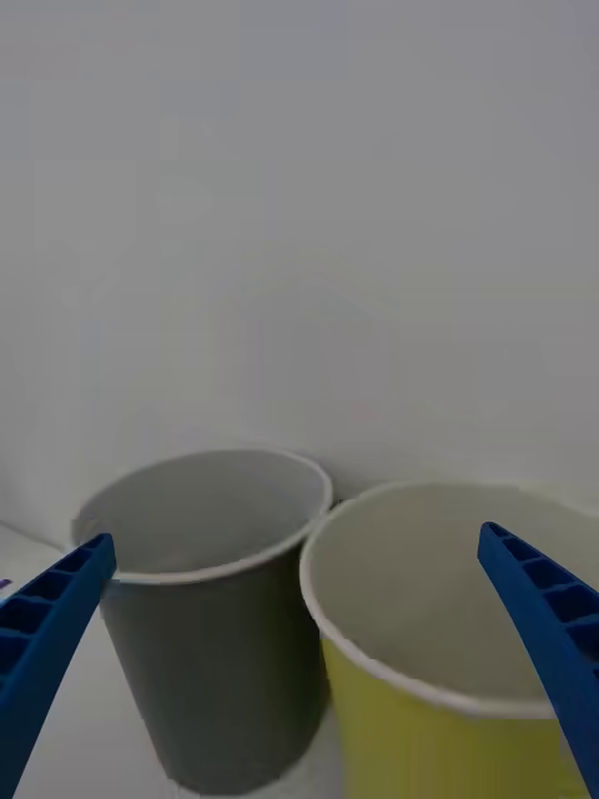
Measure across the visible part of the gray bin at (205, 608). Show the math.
True size ≈ 28.1 cm
Edges: (182, 459), (296, 758)
Size in the image = sqrt((296 - 182)^2 + (758 - 459)^2) = 320 px
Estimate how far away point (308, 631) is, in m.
0.381
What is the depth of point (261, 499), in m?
0.488
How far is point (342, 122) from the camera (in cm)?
36.1
